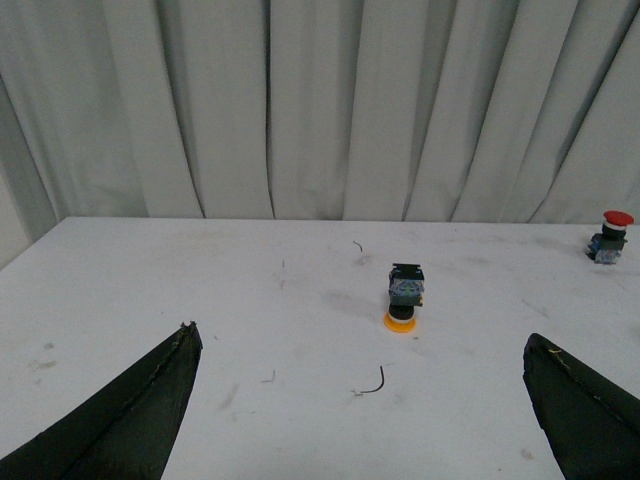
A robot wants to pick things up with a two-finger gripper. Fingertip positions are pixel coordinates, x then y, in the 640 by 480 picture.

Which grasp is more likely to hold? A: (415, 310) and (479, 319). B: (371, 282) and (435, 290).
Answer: B

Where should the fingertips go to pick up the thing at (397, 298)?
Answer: [[374, 292], [434, 298]]

